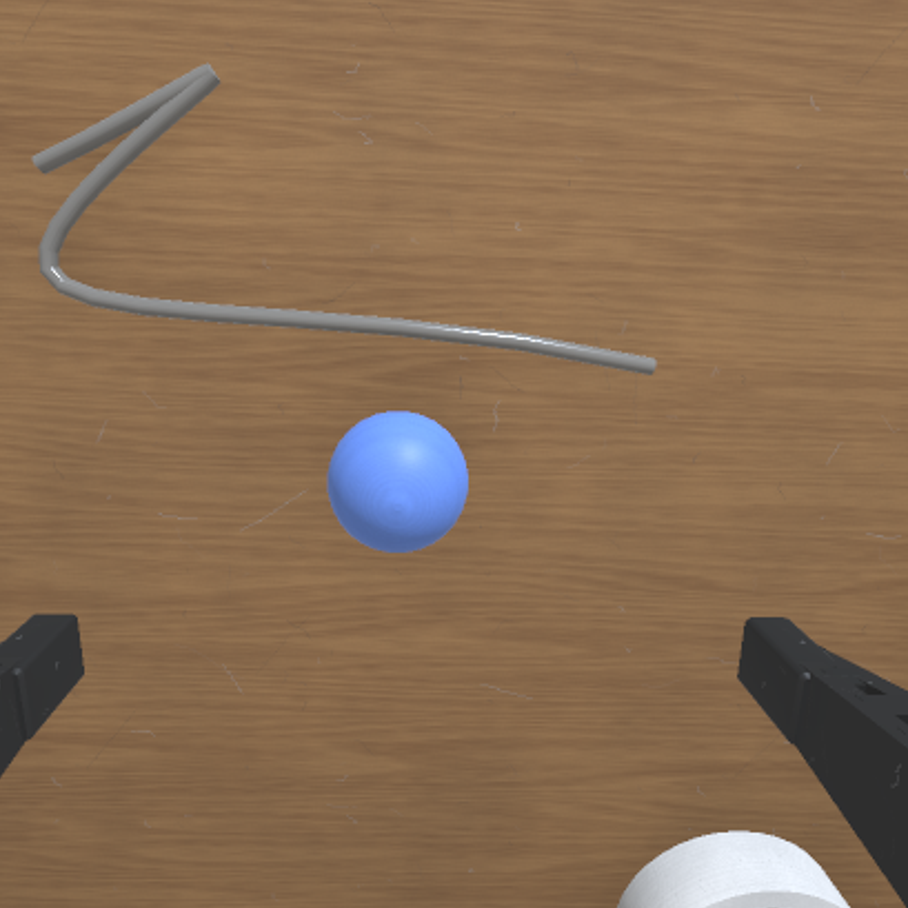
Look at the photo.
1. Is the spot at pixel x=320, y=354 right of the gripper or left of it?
left
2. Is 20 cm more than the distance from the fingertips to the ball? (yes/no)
yes
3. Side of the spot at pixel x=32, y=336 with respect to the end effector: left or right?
left
